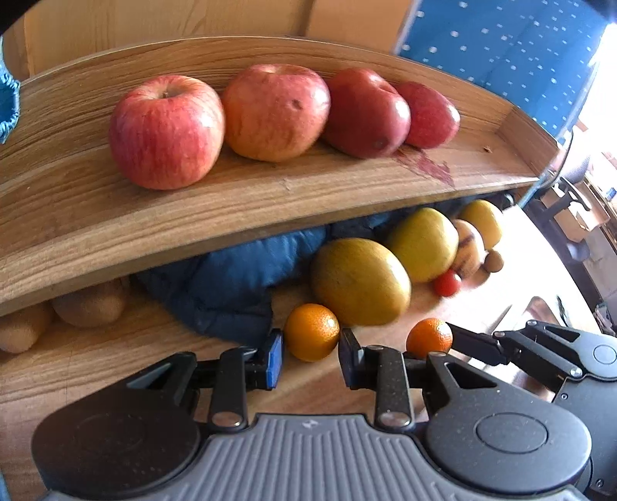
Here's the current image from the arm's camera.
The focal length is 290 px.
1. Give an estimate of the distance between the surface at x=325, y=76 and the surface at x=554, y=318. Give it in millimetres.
346 millimetres.
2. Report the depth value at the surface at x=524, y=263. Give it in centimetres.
29.6 centimetres.
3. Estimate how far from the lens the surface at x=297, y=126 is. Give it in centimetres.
13.8 centimetres.
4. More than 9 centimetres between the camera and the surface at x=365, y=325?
Yes.
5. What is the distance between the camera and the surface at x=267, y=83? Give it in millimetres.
126 millimetres.
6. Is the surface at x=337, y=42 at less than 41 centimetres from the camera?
Yes.
